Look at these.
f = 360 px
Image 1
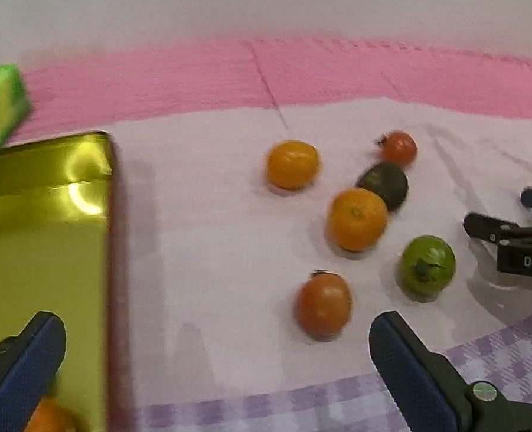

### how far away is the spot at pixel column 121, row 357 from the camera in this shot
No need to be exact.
Roughly 18 centimeters.

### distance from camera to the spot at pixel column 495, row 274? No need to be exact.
Its depth is about 24 centimeters.

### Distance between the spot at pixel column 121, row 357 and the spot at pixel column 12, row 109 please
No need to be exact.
About 28 centimeters apart.

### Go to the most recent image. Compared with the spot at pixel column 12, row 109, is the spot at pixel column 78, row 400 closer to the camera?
yep

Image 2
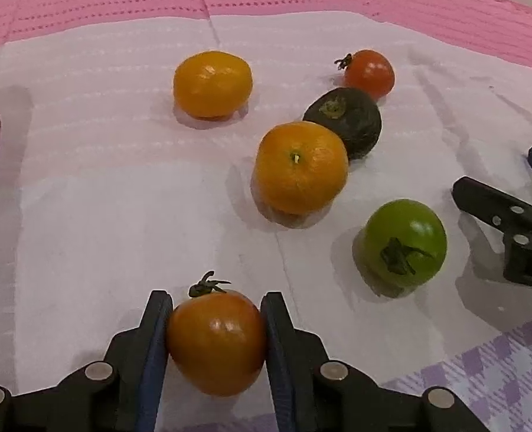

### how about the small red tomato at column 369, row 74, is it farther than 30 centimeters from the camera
nope

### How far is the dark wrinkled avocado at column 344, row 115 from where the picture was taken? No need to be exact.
17 centimeters.

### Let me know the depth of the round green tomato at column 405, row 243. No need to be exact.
Somewhere near 13 centimeters.

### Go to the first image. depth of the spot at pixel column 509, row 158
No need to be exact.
The camera is 32 centimeters from the spot at pixel column 509, row 158.

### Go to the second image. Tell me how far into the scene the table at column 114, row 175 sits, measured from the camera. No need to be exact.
The camera is 16 centimeters from the table at column 114, row 175.

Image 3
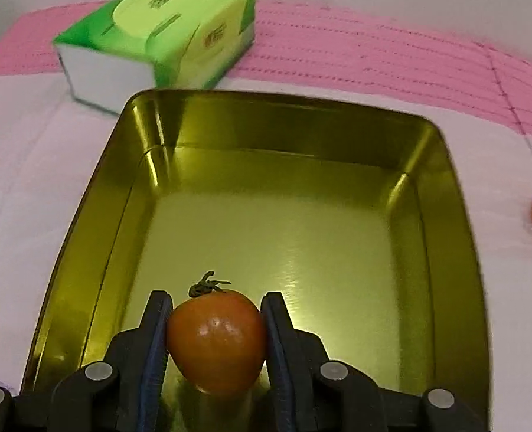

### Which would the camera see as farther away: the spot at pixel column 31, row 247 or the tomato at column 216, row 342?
I think the spot at pixel column 31, row 247.

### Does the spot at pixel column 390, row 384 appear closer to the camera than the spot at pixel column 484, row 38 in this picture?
yep

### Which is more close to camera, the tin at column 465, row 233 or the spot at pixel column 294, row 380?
The spot at pixel column 294, row 380 is nearer.

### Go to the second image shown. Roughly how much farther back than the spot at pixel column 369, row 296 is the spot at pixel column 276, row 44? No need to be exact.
The gap is 7 centimeters.

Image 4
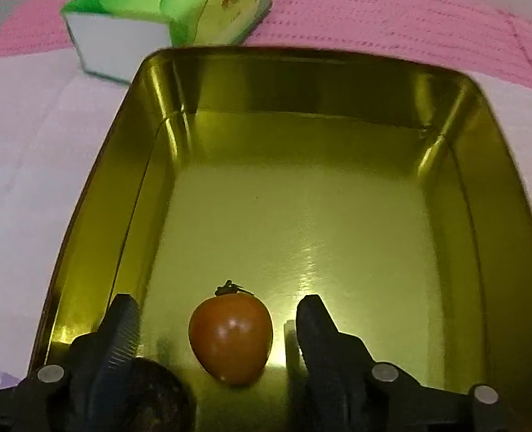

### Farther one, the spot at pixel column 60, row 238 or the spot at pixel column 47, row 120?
The spot at pixel column 47, row 120 lies farther out.

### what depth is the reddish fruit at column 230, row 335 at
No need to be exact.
The reddish fruit at column 230, row 335 sits about 12 centimeters away.

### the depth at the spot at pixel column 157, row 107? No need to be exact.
18 centimeters or so.

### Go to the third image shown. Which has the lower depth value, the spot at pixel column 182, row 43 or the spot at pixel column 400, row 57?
the spot at pixel column 182, row 43

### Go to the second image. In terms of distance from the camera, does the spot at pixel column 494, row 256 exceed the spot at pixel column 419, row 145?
nope

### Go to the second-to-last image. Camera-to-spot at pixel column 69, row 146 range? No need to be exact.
Its depth is about 22 centimeters.

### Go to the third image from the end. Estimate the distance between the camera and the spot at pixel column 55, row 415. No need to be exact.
It's 6 centimeters away.

